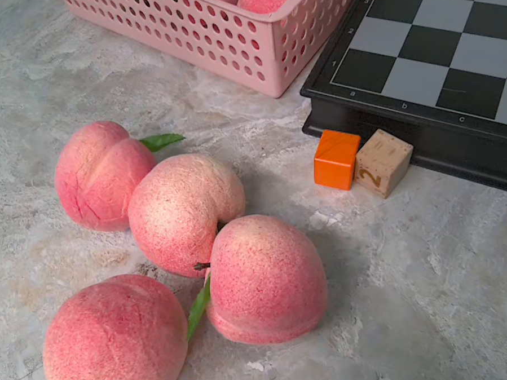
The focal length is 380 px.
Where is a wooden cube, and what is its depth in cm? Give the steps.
Position in the image: (382, 158)
Edges: (359, 151), (404, 174)
Size in pixels = √((404 − 359)² + (174 − 151)²) = 51 px
Physical size ≈ 3.6 cm
Distance from the camera = focal length × physical size ÷ size in pixels = 380 × 3.6 ÷ 51 = 26.8 cm
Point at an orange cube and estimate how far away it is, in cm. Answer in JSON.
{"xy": [337, 151], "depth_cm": 28.1}
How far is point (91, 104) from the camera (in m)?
0.39
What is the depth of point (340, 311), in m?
0.26
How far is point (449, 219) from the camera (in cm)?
27.5
